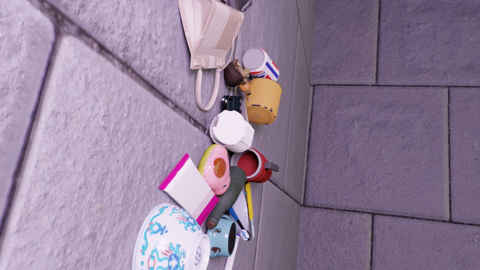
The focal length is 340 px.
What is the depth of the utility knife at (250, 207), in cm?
105.9
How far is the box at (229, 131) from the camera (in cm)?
73.0
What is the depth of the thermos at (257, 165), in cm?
92.4
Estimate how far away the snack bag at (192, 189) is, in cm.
61.1
